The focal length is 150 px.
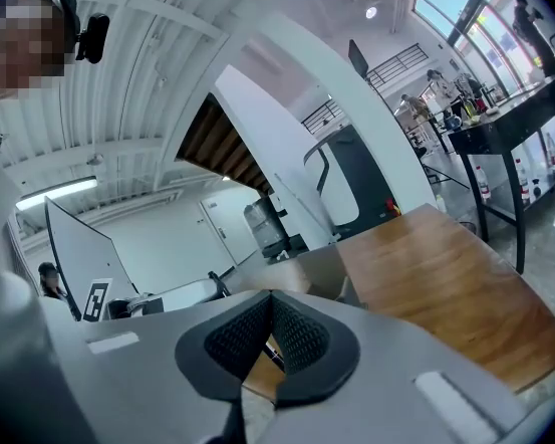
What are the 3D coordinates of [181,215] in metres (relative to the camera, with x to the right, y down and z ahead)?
(-2.249, -0.133, 3.178)

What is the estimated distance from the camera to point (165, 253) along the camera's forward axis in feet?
8.90

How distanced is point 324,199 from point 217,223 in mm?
3060

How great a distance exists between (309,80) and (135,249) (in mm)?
7355

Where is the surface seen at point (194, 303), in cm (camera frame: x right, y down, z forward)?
(-8.2, 8.3, 13.0)

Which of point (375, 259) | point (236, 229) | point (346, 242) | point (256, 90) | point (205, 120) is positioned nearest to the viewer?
point (375, 259)

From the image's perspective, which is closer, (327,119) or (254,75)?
(254,75)

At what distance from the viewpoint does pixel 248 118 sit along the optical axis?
4.631ft

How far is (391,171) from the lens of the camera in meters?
0.71

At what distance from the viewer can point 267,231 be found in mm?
2622

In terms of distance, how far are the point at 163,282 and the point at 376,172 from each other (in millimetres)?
3767

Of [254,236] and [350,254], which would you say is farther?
[254,236]

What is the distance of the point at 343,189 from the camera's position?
1.30 m

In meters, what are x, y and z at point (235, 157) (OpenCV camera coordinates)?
(-0.737, -1.132, 2.460)

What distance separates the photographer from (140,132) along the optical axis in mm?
1358

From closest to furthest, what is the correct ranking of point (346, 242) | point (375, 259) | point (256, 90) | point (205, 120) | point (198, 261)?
point (375, 259)
point (346, 242)
point (205, 120)
point (256, 90)
point (198, 261)

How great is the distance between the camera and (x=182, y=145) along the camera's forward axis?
2.06m

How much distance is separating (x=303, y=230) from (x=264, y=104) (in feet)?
6.80

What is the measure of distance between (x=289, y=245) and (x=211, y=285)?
7.620 feet

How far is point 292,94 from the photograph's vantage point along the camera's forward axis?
4.68 meters

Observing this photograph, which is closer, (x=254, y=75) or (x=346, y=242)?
(x=346, y=242)

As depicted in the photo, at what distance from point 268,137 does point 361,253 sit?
1575mm

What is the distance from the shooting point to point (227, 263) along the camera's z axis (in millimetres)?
3601
